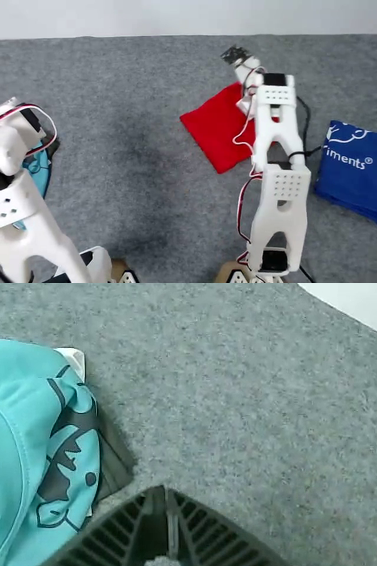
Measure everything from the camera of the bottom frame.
<question>The spot at pixel <198, 291> — depth?</question>
<answer>Around 45.3 cm</answer>
<question>what is distance of the spot at pixel <170, 483> to the camera</question>
<answer>Around 36.3 cm</answer>
<question>Tell me how far into the scene the spot at pixel <198, 390> sits, measured from the camera.</question>
<answer>Around 40.5 cm</answer>
<question>Let me know whether the spot at pixel <308, 425> is farther from the camera than 95 cm.</question>
<answer>No</answer>
<question>Find the distance between the spot at pixel <68, 408> and the camera.</question>
<answer>Around 31.9 cm</answer>
